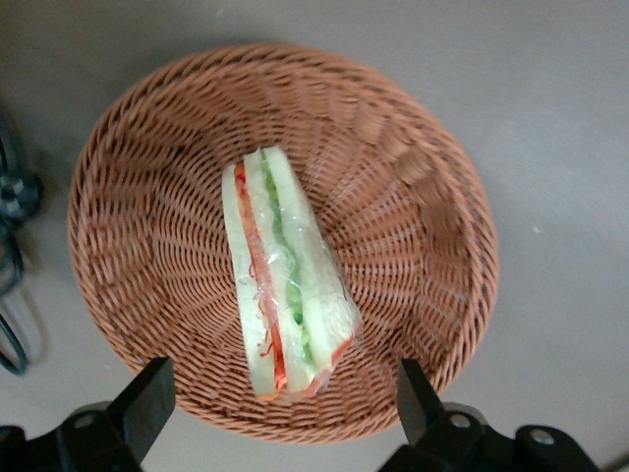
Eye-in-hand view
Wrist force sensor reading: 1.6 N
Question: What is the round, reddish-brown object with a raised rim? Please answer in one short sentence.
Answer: It is a basket.

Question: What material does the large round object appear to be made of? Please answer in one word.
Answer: Wicker

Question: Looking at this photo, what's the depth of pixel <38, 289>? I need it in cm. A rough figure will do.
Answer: Around 36 cm

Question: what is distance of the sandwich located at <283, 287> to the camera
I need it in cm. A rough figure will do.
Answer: Around 20 cm

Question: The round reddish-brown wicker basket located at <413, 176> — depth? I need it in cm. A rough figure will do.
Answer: Around 25 cm

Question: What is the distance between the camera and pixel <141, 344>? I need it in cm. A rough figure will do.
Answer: Around 31 cm

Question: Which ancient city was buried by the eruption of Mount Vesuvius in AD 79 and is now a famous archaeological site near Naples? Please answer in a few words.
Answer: The city of Pompeii

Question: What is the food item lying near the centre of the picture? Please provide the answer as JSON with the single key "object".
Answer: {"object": "sandwich"}

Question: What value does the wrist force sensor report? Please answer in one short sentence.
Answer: The wrist force sensor reports 1.6 N.

